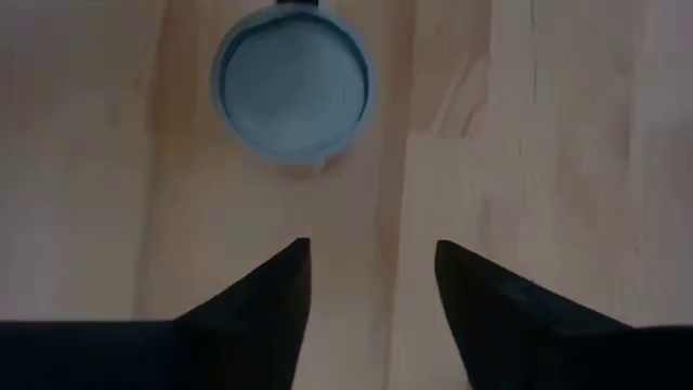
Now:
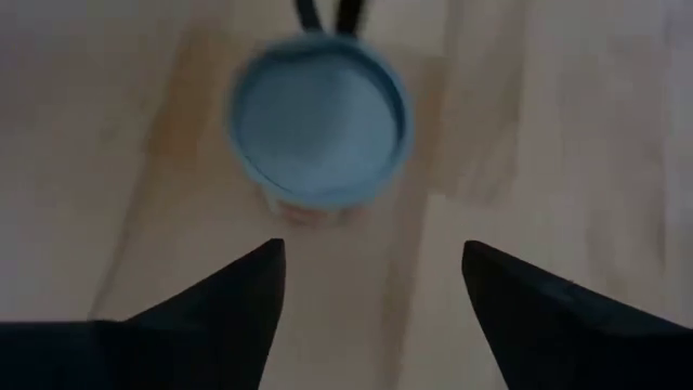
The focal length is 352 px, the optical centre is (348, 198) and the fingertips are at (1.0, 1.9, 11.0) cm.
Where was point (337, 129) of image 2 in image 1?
[309, 90]
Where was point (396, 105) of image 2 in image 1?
[360, 61]
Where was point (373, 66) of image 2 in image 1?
[332, 27]
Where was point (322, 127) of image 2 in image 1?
[296, 90]
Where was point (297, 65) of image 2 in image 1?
[266, 36]
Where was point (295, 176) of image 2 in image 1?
[279, 138]
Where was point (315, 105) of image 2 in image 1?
[288, 71]
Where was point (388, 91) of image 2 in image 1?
[350, 48]
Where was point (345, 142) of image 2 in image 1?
[319, 102]
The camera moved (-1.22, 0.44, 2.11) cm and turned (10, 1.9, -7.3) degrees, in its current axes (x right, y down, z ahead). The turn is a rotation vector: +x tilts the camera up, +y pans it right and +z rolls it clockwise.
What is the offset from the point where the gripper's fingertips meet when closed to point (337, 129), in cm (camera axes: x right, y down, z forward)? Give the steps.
In image 1: (309, 90)
Lens distortion: small
Corrected for the turn = (309, 90) rotated by (-10, -1.9, 7.3) degrees = (309, 149)
Disparity in x = 309 - 337 = -28 px
Pixels from centre = 309 - 348 = -39 px
Depth = (focal length * move right - pixels from centre * move ahead) / disparity = (352 * (-1.22) - (-39) * 2.11) / (-28) = (-429.44 - (-82.29)) / (-28) = -347.15 / (-28) = 12.4 cm
Right of the camera = (x - centre x) * depth / focal length = (337 - 348) * 12.4 / 352 = -0.4 cm
Down from the camera = (y - centre y) * depth / focal length = (129 - 198) * 12.4 / 352 = -2.4 cm
From the fingertips = (right, down, depth) - fingertips = (-0.4, -2.4, 12.4) - (1.0, 1.9, 11.0) = (-1.4, -4.3, 1.4) cm
Between the fingers? no
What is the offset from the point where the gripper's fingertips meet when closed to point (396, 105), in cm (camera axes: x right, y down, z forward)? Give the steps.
In image 1: (360, 61)
Lens distortion: small
Corrected for the turn = (360, 61) rotated by (-10, -1.9, 7.3) degrees = (361, 130)
Disparity in x = 361 - 396 = -35 px
Pixels from centre = 361 - 348 = 13 px
Depth = (focal length * move right - pixels from centre * move ahead) / disparity = (352 * (-1.22) - 13 * 2.11) / (-35) = (-429.44 - 27.43) / (-35) = -456.87 / (-35) = 13.1 cm
Right of the camera = (x - centre x) * depth / focal length = (396 - 348) * 13.1 / 352 = 1.8 cm
Down from the camera = (y - centre y) * depth / focal length = (105 - 198) * 13.1 / 352 = -3.5 cm
From the fingertips = (right, down, depth) - fingertips = (1.8, -3.5, 13.1) - (1.0, 1.9, 11.0) = (0.8, -5.4, 2.1) cm
Between the fingers? no
